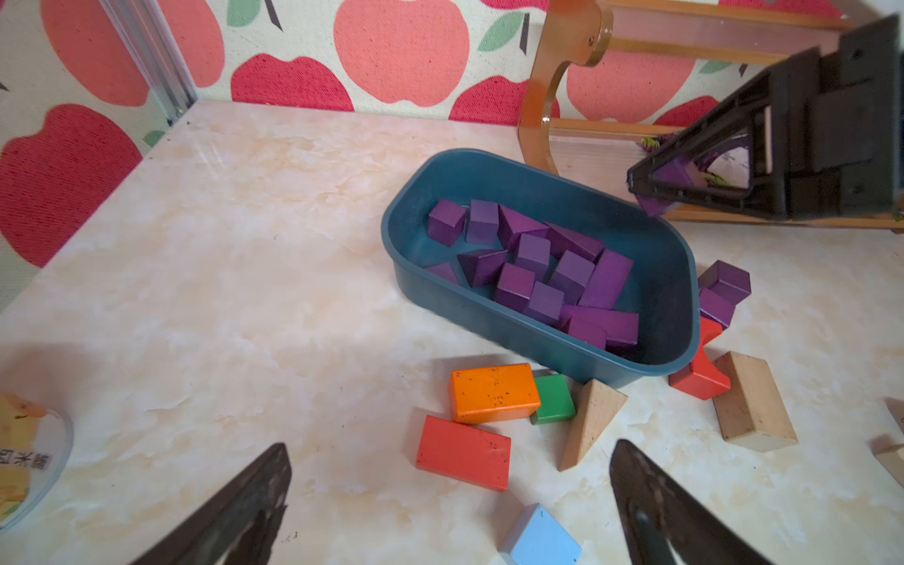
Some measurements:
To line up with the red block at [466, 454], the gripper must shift right.
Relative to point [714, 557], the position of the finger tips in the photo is higher.
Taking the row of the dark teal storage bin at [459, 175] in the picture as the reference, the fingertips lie below it.
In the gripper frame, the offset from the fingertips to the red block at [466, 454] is 1.3 centimetres to the right, 10.2 centimetres down and 7.2 centimetres forward.
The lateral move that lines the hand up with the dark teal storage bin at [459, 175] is 1.4 centimetres to the right.
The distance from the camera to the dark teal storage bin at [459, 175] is 32.5 centimetres.
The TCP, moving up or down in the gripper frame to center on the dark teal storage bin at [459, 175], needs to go 2.7 centimetres up.
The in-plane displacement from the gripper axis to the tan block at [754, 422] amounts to 21.6 centimetres to the right and 9.8 centimetres down.
